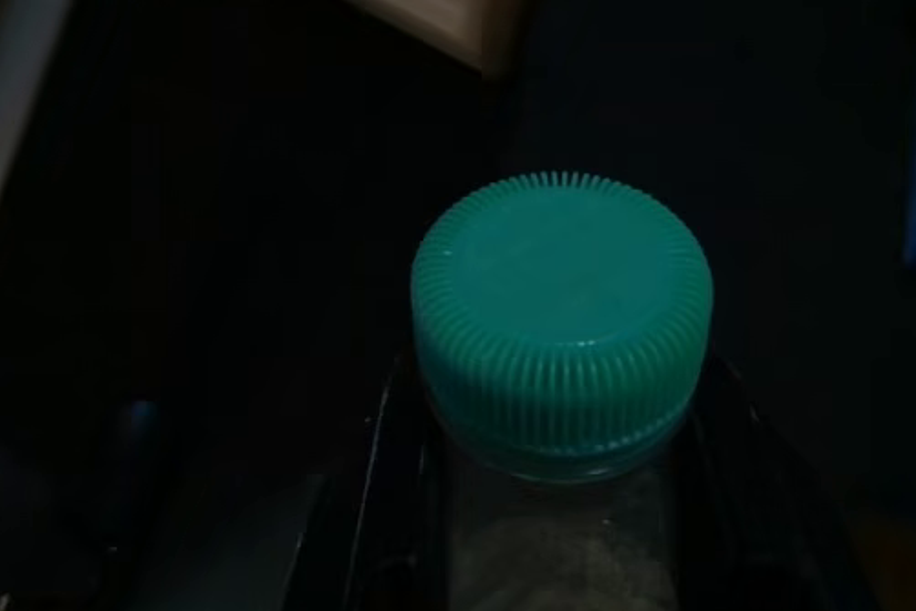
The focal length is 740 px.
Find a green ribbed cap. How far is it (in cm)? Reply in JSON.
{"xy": [564, 289], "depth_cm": 6.9}
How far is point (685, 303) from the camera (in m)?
0.069
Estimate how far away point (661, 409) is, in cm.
6.9
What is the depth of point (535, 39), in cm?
56.8
